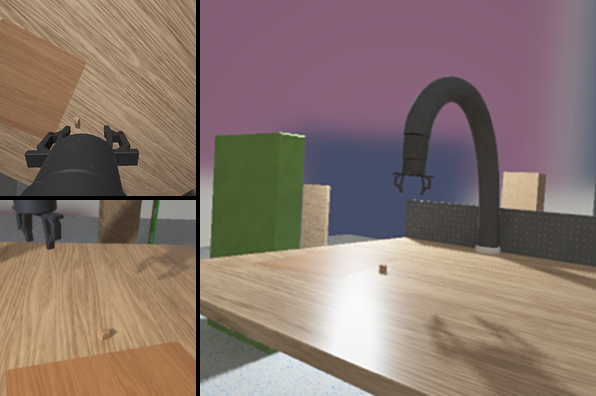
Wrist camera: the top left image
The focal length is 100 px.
The point at (x=76, y=0) vs the block seen at (x=75, y=120): is the first one farther from the camera? Format: JSON
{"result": false}
The point at (x=6, y=176) vs the point at (x=153, y=138): is the first one farther from the camera? Format: JSON
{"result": true}
The point at (x=72, y=3) vs the point at (x=17, y=97): is the first one farther from the camera? Format: JSON
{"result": false}
i need the depth for the point at (x=83, y=9)
Report lengths in centimetres. A rough figure will do. Format: JSON
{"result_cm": 28}
What is the Euclidean distance between the point at (x=6, y=176) and the block seen at (x=75, y=120)? Report lengths in centimetres. A rough figure will do. Format: JSON
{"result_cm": 204}
What depth would a depth sensor at the camera report for the point at (x=55, y=39)? Report lengths in centimetres. A rough figure will do. Format: JSON
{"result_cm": 31}
